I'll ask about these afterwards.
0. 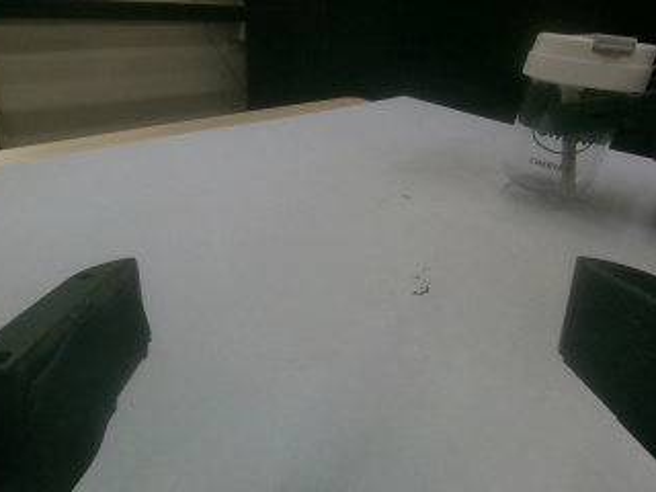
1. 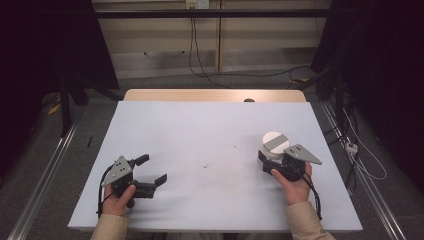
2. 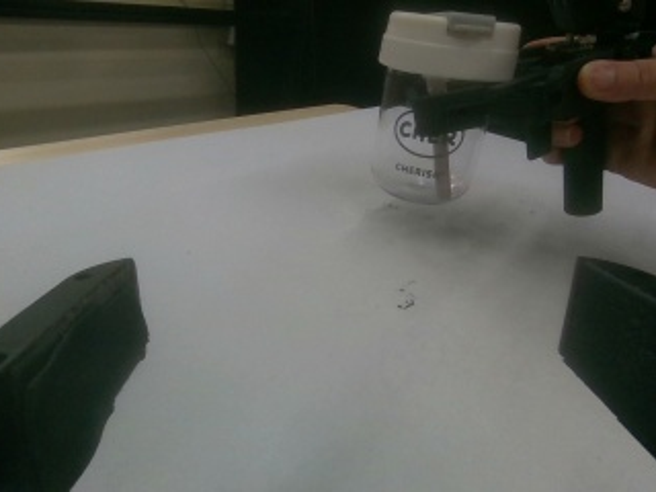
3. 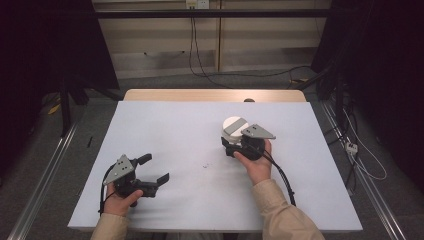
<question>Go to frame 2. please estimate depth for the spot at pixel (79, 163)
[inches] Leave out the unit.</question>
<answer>14.2</answer>
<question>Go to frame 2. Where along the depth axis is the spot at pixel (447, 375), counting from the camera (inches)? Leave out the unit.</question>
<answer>8.0</answer>
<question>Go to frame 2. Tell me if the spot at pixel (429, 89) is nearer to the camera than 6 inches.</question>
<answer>No</answer>
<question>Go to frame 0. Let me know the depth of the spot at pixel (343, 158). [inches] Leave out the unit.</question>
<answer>16.9</answer>
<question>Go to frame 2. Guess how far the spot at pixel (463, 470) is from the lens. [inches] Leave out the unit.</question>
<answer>6.4</answer>
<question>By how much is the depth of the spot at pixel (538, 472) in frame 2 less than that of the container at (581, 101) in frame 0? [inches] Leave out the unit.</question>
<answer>5.9</answer>
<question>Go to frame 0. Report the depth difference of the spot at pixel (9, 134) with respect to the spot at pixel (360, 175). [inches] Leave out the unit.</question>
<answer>33.8</answer>
